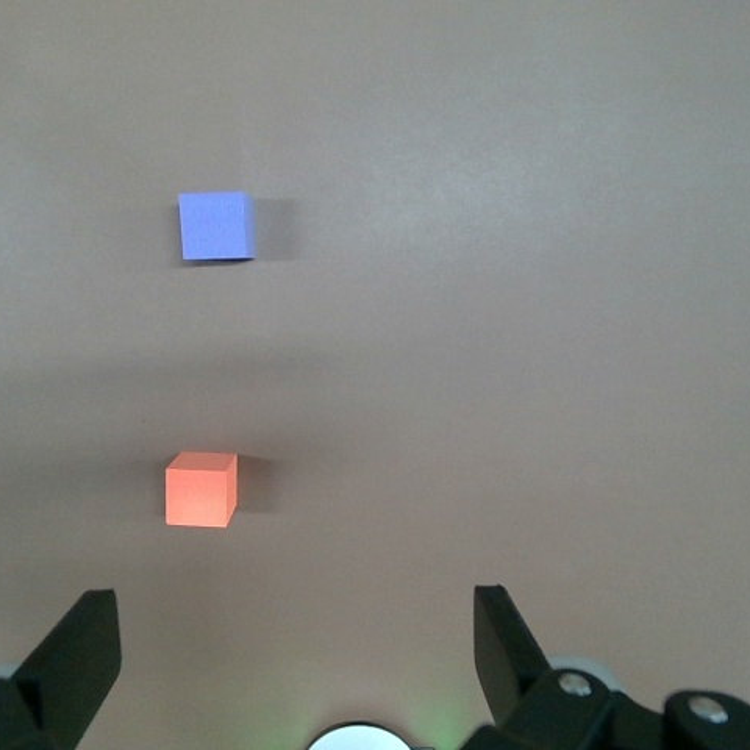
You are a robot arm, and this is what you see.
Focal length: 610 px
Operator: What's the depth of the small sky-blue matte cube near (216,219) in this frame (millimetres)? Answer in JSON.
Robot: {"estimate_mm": 552}
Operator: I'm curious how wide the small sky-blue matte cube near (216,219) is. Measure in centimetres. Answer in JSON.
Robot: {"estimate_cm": 6.6}
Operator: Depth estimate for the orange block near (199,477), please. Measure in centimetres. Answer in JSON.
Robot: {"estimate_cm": 60.2}
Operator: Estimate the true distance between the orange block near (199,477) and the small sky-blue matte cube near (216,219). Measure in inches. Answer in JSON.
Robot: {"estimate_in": 9.9}
